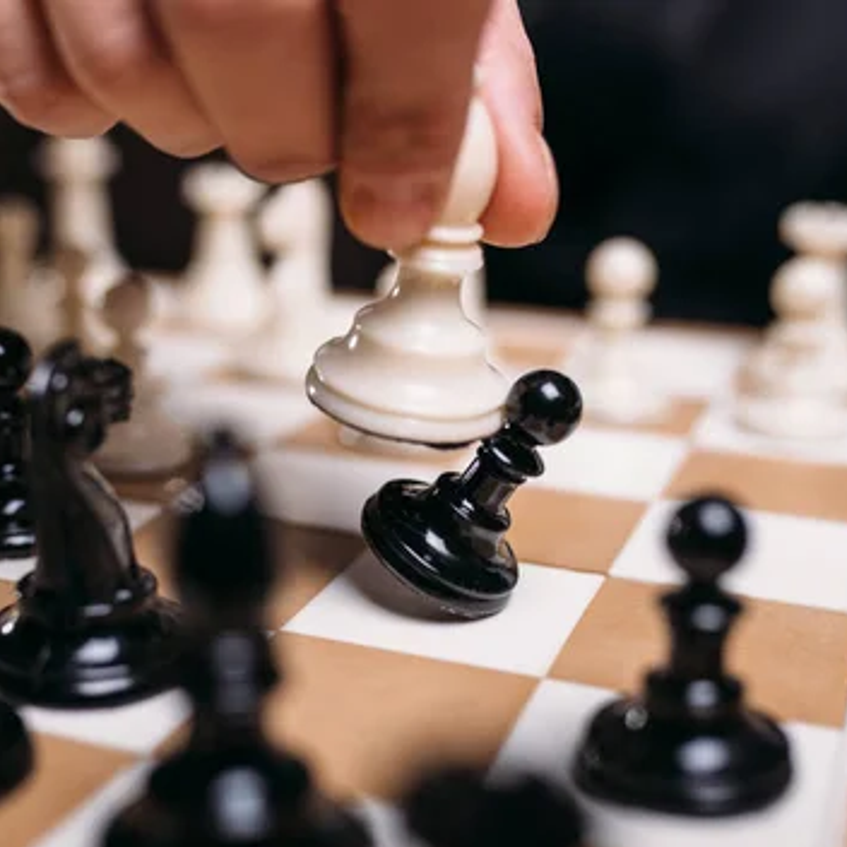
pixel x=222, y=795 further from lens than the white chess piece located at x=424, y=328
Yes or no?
no
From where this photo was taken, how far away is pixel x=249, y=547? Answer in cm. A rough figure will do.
20 centimeters
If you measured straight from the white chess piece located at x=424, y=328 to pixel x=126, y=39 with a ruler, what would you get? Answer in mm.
64 millimeters
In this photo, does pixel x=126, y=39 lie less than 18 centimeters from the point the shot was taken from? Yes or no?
no
